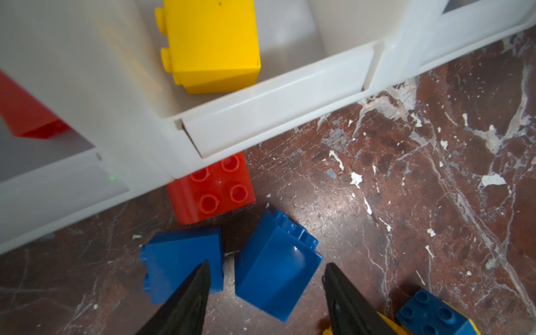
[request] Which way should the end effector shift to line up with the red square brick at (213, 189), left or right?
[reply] Left.
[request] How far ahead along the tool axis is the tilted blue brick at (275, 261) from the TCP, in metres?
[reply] I'd say 0.005 m.
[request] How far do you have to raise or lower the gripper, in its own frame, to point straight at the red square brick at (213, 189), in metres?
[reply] It's 0.032 m up.
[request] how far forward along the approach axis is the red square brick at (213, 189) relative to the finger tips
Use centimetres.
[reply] 2.5 cm.
